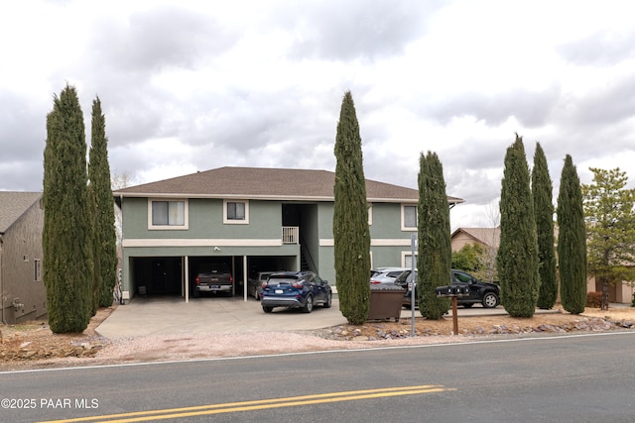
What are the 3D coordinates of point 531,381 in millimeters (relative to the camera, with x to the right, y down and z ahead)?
(3223, 2572, 8539)

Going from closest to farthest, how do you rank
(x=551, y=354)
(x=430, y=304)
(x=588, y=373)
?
(x=588, y=373), (x=551, y=354), (x=430, y=304)

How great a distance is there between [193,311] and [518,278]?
39.1 feet

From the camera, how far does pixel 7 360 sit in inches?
453

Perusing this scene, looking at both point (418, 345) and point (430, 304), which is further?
point (430, 304)

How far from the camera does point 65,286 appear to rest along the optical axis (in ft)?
46.4

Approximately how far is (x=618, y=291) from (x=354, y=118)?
90.5ft

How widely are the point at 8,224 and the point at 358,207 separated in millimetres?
14583

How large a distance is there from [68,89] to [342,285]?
908 cm

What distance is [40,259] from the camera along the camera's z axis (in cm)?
2880

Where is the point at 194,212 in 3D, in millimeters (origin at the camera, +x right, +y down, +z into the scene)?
(-5715, 46, 26422)

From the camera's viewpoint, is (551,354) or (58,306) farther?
(58,306)

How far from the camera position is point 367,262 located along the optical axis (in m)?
16.4

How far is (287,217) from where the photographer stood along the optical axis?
32625 millimetres

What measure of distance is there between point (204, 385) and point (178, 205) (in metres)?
18.8

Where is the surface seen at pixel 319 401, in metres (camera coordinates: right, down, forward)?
(0.03, 2.43, 7.22)

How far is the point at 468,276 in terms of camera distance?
2275 centimetres

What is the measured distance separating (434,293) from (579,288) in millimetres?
6360

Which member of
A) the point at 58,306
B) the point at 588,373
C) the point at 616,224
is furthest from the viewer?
the point at 616,224

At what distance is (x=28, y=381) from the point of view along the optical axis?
895cm

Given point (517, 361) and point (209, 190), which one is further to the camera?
point (209, 190)

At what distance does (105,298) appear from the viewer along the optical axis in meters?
22.7

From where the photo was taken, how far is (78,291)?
46.6 feet
